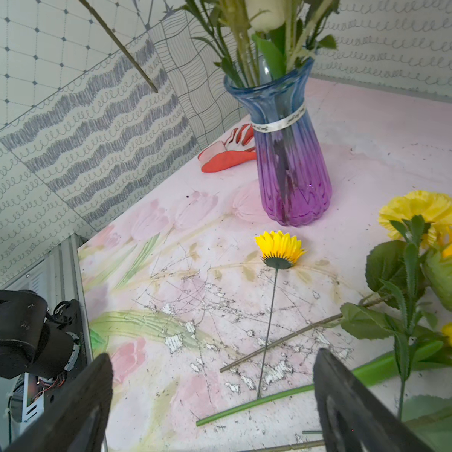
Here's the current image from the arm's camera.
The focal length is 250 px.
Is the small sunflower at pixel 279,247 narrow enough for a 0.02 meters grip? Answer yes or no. no
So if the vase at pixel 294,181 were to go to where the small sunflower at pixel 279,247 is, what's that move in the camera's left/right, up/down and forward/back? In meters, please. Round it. left by 0.02 meters, down by 0.08 meters, forward by 0.00 meters
